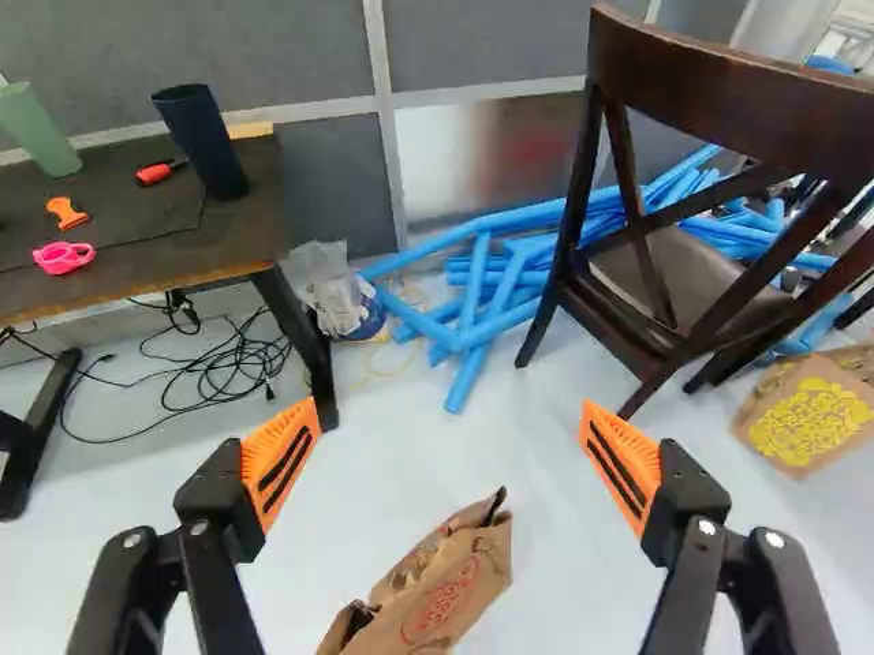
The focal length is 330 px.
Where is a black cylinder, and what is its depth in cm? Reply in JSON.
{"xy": [186, 105], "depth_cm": 49.6}
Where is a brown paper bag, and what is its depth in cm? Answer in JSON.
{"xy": [439, 590], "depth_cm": 59.3}
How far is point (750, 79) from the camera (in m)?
0.305
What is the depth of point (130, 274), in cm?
48.7
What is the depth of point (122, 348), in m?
1.214
